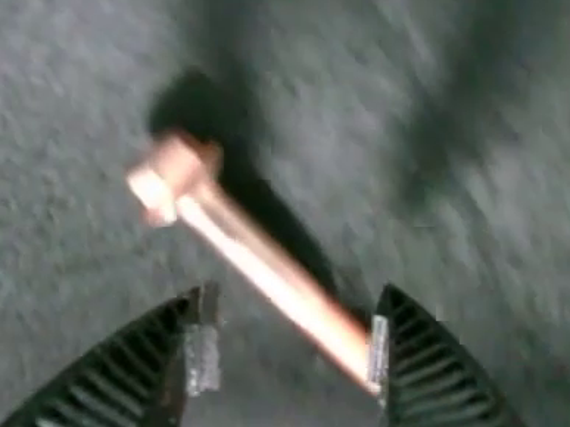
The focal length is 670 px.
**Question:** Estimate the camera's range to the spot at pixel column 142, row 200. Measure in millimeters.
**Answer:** 138 mm

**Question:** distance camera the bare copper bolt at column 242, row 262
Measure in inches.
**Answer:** 5.5 in

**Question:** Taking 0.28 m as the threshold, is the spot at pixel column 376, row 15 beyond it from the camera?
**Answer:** nope

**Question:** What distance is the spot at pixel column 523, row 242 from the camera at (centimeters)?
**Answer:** 13.3 cm

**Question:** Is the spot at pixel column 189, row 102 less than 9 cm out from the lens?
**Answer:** nope

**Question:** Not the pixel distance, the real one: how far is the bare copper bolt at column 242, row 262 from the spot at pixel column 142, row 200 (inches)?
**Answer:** 1.0 in

